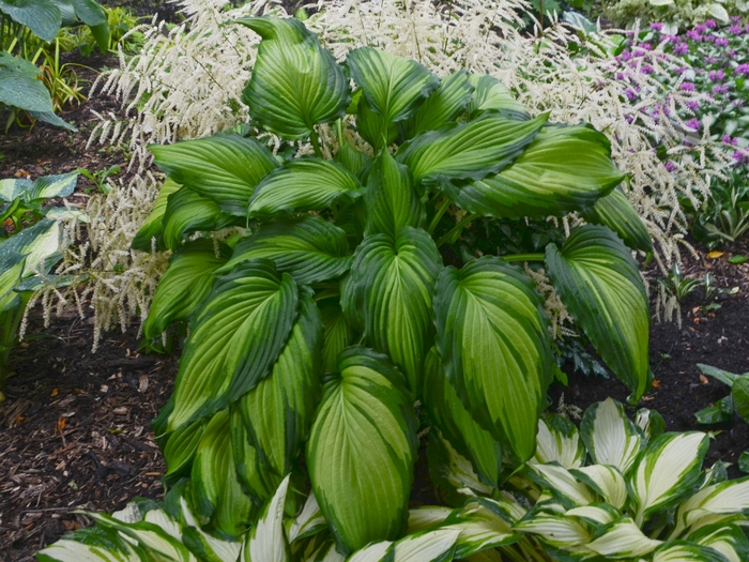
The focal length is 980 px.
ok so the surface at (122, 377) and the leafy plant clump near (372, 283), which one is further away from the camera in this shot the surface at (122, 377)
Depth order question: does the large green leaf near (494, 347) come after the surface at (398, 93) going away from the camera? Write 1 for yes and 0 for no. 0
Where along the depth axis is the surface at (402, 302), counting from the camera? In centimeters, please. 135.8 centimeters
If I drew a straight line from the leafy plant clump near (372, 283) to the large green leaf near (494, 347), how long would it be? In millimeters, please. 190 millimeters
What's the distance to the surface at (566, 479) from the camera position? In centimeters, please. 145.6 centimeters
